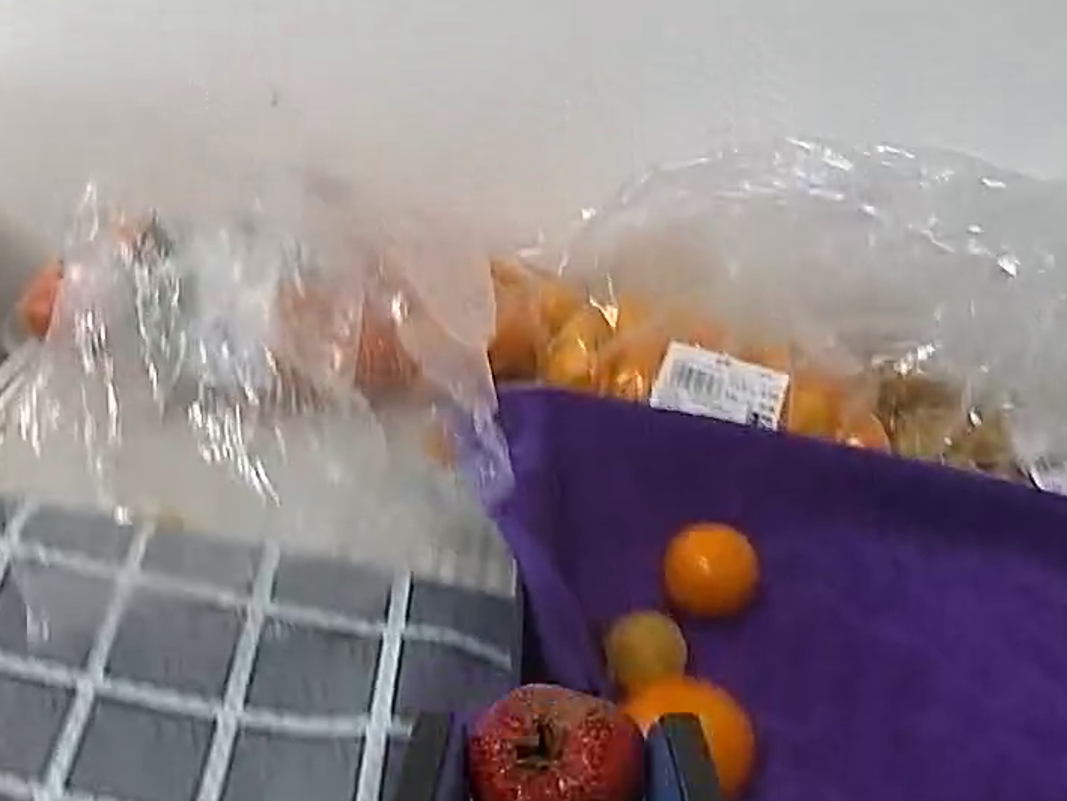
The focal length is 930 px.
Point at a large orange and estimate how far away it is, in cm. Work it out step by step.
Location: (706, 571)
Edges: (664, 570), (759, 570)
Apparent span = 759 − 664 = 95 px
Real span ≈ 3.2 cm
Depth = focal length × real span / apparent span = 930 × 3.2 / 95 = 31.3 cm
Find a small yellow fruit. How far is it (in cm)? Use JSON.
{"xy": [640, 645], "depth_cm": 26.8}
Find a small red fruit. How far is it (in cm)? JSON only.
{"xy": [556, 761], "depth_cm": 11.2}
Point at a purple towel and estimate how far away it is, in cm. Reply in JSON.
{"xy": [974, 761], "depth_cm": 27.6}
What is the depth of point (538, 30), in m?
0.424
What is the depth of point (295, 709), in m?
0.247
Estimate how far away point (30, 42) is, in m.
0.413
